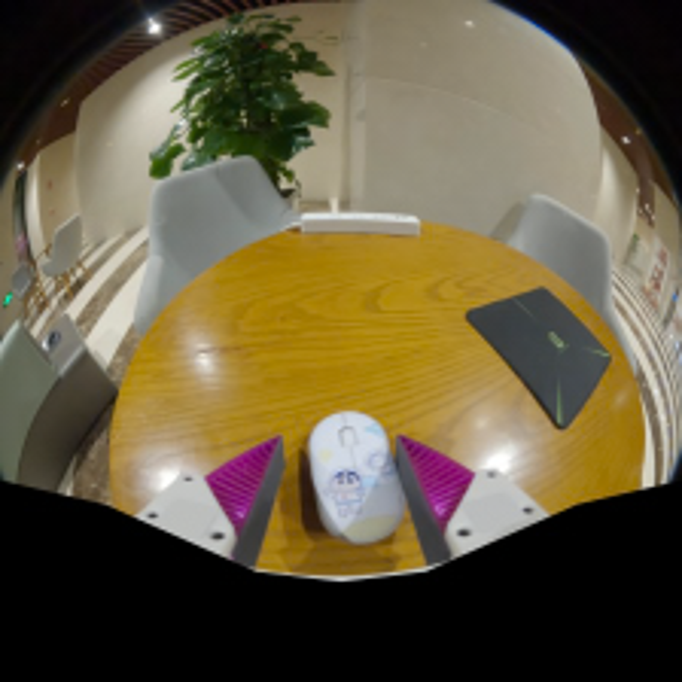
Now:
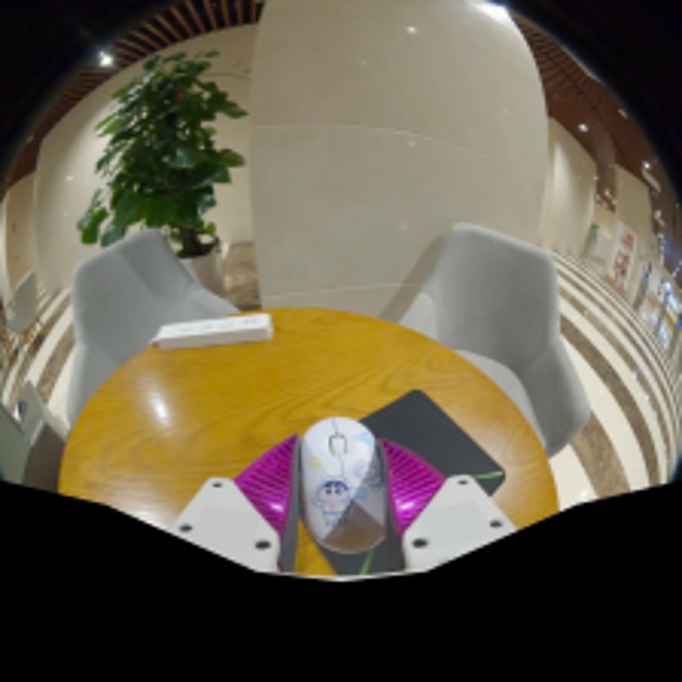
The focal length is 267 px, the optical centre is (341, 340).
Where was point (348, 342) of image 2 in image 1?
[483, 249]
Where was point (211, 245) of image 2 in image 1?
[290, 190]
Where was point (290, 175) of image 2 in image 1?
[403, 124]
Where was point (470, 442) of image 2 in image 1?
[585, 330]
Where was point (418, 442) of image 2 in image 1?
[556, 319]
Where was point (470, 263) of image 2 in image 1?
[546, 229]
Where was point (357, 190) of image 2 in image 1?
[458, 148]
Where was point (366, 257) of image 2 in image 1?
[460, 208]
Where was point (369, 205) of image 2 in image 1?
[467, 163]
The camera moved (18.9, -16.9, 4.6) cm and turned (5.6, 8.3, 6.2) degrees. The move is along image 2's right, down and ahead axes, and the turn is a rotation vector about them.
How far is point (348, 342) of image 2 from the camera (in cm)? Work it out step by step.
Match in image 1: (483, 249)
Lens distortion: too large to triangulate
Depth by eye ≈ 48.0 cm
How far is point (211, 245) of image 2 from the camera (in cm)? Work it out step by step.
Match in image 1: (290, 190)
Lens distortion: too large to triangulate
Depth by eye ≈ 153.0 cm
